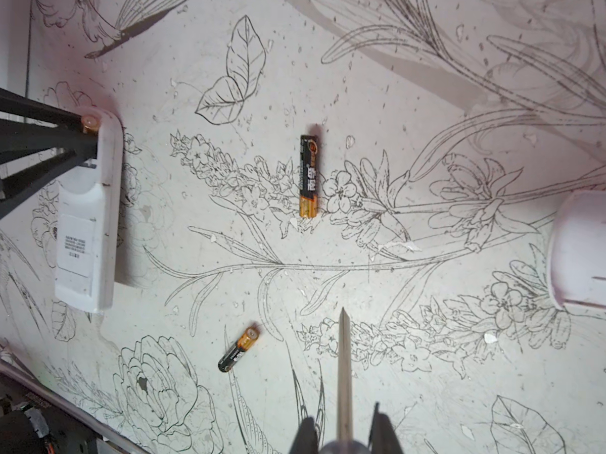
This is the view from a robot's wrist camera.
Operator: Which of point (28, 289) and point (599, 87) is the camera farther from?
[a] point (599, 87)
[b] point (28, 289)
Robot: b
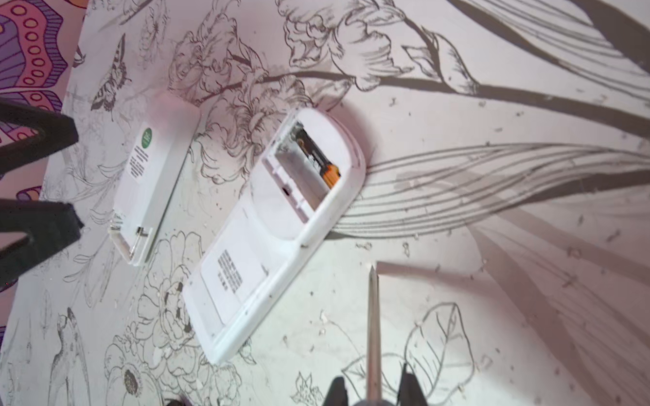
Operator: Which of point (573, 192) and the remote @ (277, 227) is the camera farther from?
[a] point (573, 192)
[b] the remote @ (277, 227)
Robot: b
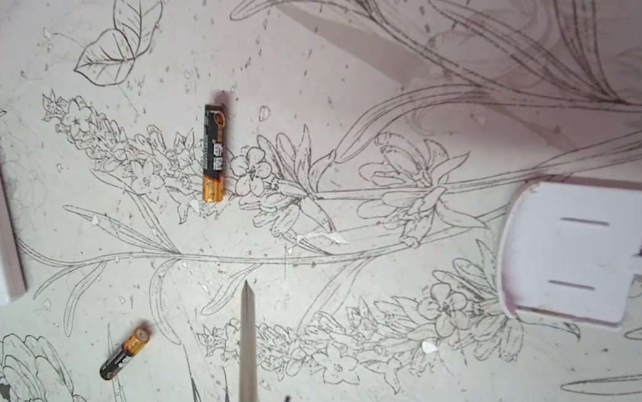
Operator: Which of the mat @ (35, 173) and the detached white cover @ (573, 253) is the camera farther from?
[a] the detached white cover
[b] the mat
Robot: b
